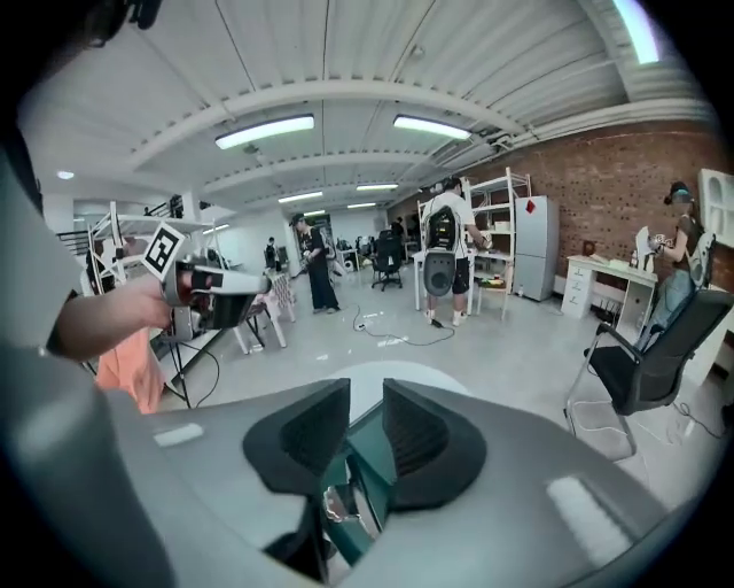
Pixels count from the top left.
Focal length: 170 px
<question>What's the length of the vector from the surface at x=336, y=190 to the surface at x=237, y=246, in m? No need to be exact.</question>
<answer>distance from the surface at x=336, y=190 to the surface at x=237, y=246 is roughly 3.6 meters</answer>
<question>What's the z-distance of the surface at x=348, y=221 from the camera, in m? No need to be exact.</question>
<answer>From where the picture was taken, the surface at x=348, y=221 is about 4.8 meters away.</answer>
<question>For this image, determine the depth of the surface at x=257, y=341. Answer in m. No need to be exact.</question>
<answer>The distance from the camera to the surface at x=257, y=341 is 2.1 meters.</answer>
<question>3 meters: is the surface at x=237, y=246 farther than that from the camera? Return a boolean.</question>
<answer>true</answer>
